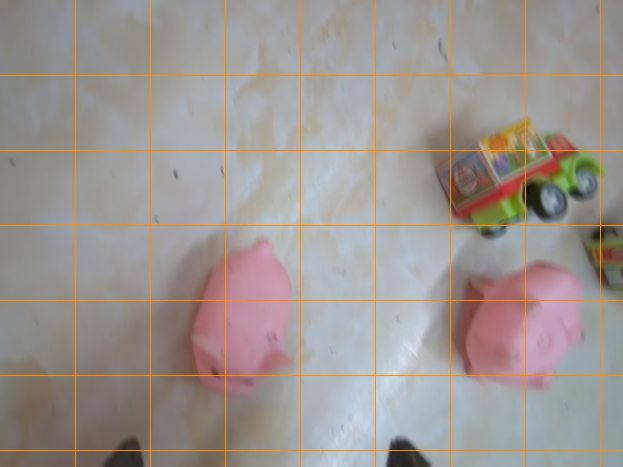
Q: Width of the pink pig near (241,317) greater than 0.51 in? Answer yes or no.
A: Yes
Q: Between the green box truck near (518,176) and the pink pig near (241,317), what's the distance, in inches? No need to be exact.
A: 5 in
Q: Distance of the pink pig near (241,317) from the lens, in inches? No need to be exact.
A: 5 in
